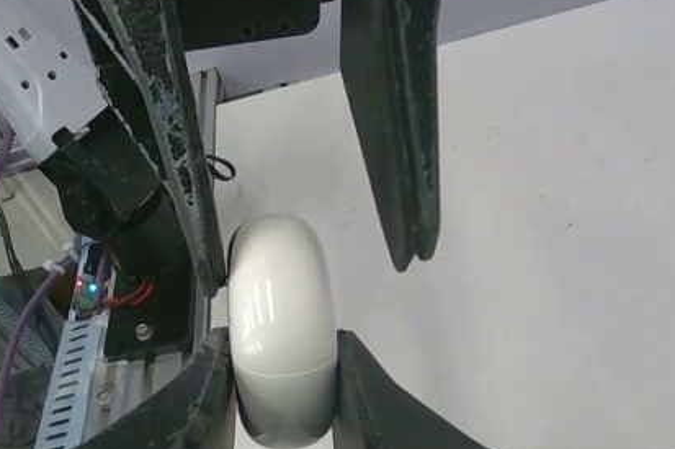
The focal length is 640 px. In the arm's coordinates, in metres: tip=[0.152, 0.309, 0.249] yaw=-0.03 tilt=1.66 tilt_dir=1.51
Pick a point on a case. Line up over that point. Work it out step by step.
Case: at (285, 338)
Going straight down, the gripper lands at: (287, 342)
Offset right in the image ≈ 0.008 m
Offset up in the image ≈ -0.022 m
Image right, in the arm's axes = (cos(yaw), sin(yaw)) = (cos(-0.03), sin(-0.03)) = (1.000, -0.030)
Image up, in the arm's axes = (-sin(yaw), cos(yaw)) = (0.030, 1.000)
Move = offset right × image right + offset up × image up = 0.008 × (1.000, -0.030) + (-0.022) × (0.030, 1.000) = (0.007, -0.022) m
Target = tip + move = (0.152, 0.309) + (0.007, -0.022) = (0.159, 0.287) m
Length of the move = √(0.007² + (-0.022)²) = 0.023 m
Lined up before moving (within 0.02 m)? 0.023 ≥ 0.02, so no
